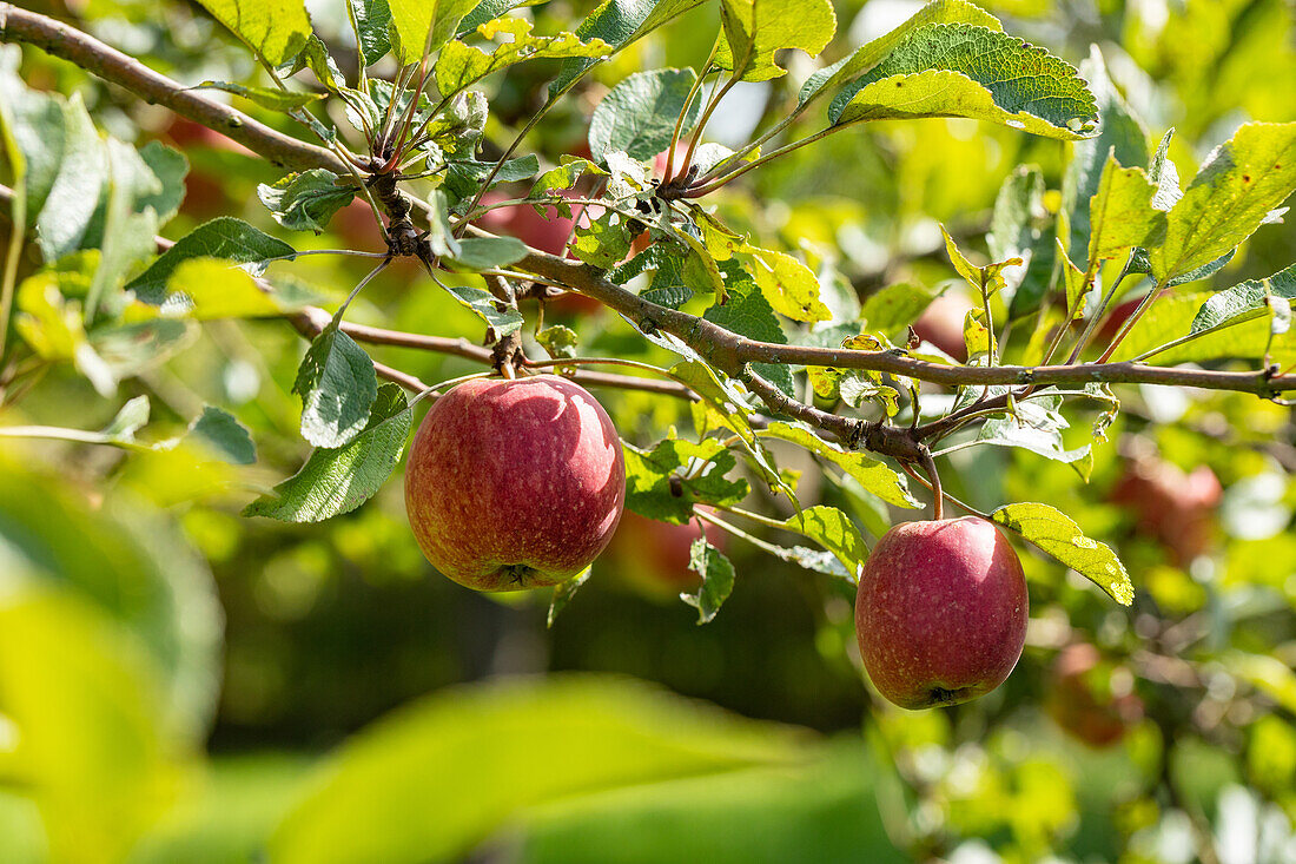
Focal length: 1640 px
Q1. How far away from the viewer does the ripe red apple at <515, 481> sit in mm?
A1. 528

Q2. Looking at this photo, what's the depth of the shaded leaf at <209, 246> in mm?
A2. 514

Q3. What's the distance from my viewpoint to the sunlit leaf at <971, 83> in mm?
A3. 495

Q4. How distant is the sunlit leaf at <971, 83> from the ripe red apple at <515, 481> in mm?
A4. 188

